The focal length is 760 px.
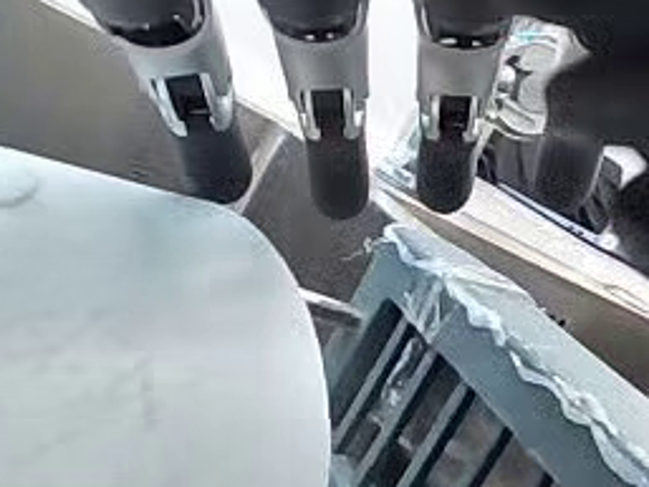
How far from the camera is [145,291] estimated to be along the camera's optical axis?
0.097 m

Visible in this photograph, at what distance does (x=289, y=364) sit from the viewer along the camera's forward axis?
10.6cm

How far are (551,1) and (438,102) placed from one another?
0.098 metres

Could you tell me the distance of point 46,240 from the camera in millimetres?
94

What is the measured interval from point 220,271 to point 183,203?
0.041 ft

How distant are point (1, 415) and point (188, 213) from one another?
38 millimetres

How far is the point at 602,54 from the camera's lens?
0.061 m

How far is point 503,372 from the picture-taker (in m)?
0.217

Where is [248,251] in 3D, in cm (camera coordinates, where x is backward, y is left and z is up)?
(-11.2, 1.0, -0.1)

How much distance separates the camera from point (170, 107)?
0.496ft

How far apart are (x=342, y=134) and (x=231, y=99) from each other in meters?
0.027

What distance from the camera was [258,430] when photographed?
10.0cm

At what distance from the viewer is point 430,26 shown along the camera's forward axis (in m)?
0.135

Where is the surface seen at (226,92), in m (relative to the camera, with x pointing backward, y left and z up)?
(-0.155, 0.019, 0.030)

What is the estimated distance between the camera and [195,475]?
0.094 meters

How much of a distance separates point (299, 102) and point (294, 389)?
79mm

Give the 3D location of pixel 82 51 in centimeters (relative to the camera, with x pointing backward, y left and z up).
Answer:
(-30.9, 8.9, 7.3)
